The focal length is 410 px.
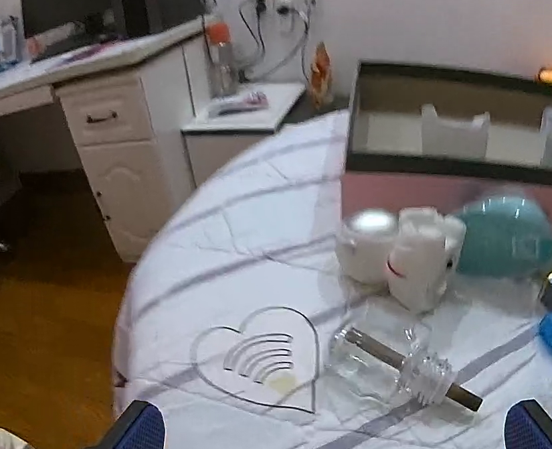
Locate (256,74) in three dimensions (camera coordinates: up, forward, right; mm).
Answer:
(544, 1425, -81)

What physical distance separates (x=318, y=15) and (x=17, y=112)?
1.615 meters

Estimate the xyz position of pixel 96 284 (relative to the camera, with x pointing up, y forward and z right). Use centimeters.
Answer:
(-18.9, 134.4, -63.4)

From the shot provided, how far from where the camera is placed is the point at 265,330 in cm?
20.7

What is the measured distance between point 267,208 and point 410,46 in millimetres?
1181

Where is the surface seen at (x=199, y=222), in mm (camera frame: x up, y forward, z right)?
(2, 294, -55)

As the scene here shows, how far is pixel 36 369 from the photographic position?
106.6 centimetres

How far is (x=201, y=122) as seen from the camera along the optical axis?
4.024ft

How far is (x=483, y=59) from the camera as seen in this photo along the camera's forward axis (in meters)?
1.170

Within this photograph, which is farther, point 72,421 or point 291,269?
point 72,421

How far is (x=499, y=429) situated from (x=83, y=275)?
1482 mm

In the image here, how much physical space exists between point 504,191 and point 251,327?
0.171m

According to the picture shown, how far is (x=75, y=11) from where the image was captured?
4.107ft

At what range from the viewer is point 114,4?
1049 mm

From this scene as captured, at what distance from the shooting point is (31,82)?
103.3cm

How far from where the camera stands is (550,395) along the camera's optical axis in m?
0.152

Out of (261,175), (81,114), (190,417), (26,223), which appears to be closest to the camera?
(190,417)

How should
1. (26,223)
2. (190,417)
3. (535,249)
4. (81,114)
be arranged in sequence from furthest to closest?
1. (26,223)
2. (81,114)
3. (535,249)
4. (190,417)

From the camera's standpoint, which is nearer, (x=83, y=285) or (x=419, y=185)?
(x=419, y=185)

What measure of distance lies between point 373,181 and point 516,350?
0.129 m

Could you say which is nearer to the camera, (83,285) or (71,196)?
(83,285)

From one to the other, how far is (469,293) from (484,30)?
1258mm

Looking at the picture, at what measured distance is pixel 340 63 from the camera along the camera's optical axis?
1.330 m
